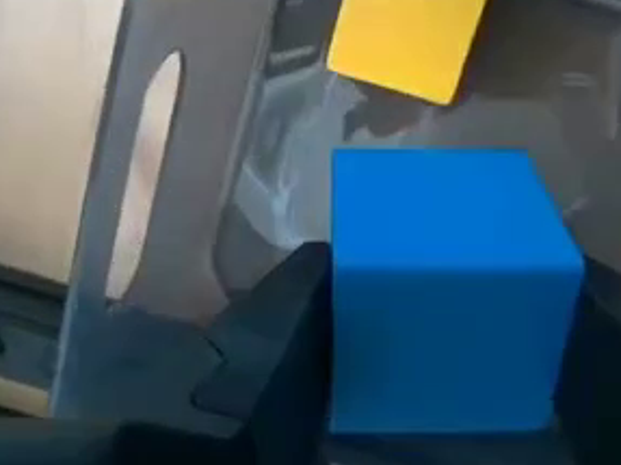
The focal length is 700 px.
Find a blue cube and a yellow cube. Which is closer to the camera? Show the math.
Blue cube: pixel (448, 247), depth ≈ 9.0 cm
Yellow cube: pixel (412, 18), depth ≈ 15.5 cm
Compare the depths: 9.0 < 15.5
Closer: blue cube
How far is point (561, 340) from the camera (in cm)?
8.9
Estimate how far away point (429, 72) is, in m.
0.158
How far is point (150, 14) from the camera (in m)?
0.194
